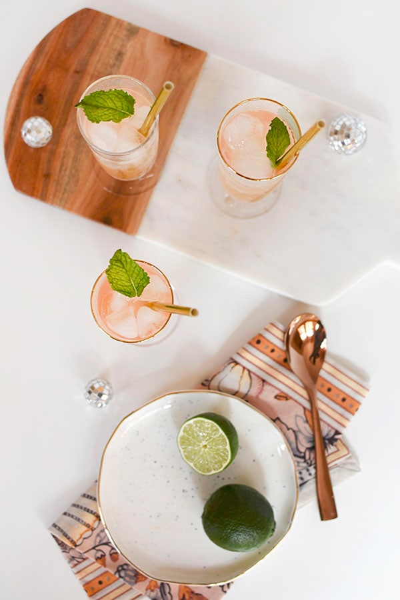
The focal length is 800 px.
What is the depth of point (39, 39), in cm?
70.6
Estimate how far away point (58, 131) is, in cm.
68.8
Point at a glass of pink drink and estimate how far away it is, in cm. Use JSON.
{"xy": [249, 158], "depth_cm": 63.2}
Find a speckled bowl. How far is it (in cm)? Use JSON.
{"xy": [182, 494], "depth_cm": 68.4}
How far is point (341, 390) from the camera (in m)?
0.689
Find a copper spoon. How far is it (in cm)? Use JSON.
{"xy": [309, 373], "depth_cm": 68.2}
